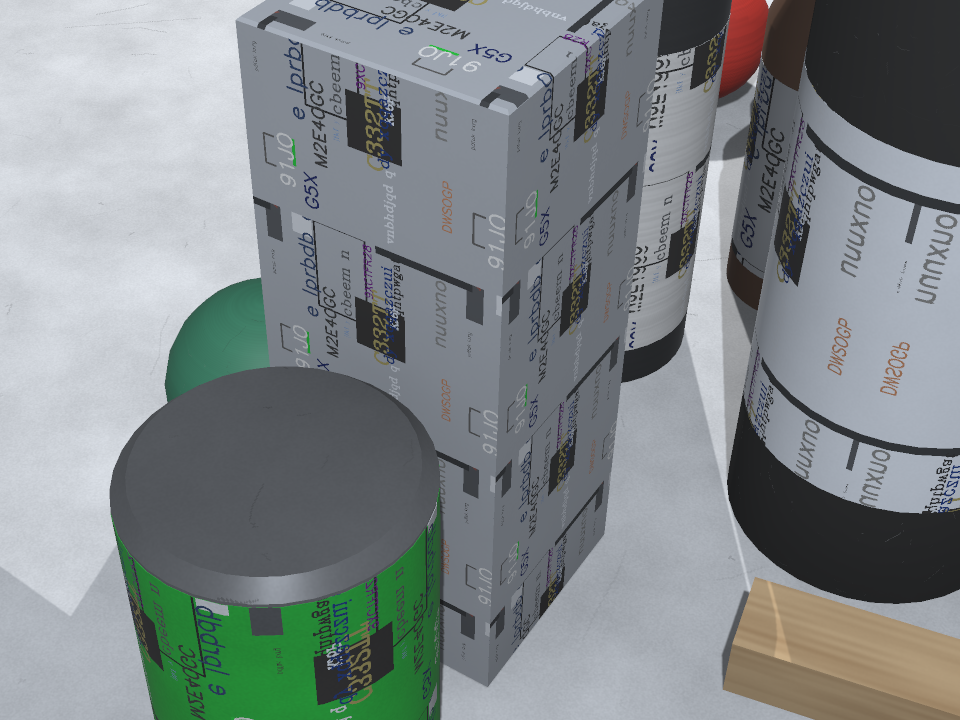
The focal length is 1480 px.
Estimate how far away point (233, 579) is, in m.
0.307
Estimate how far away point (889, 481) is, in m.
0.413
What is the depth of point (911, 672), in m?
0.401
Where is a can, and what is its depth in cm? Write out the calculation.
Position in the image: (283, 551)
Endpoints: (117, 543), (439, 543)
Size in the image = 439 - 117 = 322 px
Physical size ≈ 7.1 cm
Depth = focal length × physical size / size in the image = 1480 × 7.1 / 322 = 32.6 cm
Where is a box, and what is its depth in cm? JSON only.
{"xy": [463, 256], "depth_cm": 32.5}
